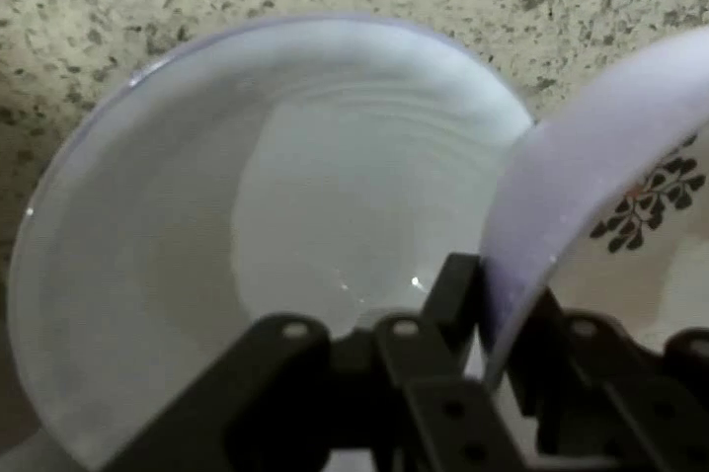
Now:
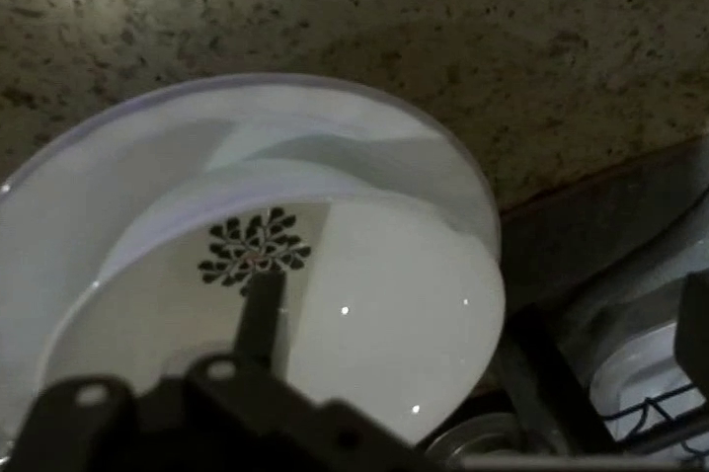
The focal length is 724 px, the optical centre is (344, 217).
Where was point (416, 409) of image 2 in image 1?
hidden
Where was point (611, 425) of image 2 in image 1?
hidden
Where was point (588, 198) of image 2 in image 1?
hidden
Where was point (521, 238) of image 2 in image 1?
hidden
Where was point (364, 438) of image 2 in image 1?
on the gripper
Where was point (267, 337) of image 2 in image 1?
on the gripper
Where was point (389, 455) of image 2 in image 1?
on the gripper
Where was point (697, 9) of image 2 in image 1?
out of view
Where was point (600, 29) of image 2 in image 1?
out of view
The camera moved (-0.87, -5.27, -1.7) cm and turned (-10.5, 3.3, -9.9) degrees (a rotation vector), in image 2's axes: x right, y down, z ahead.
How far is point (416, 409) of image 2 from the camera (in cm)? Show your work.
Same point in image 1: hidden, so can't triangulate
Depth by eye ≈ 27.2 cm
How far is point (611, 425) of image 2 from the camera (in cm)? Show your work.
Same point in image 1: hidden, so can't triangulate
Depth by eye ≈ 32.2 cm
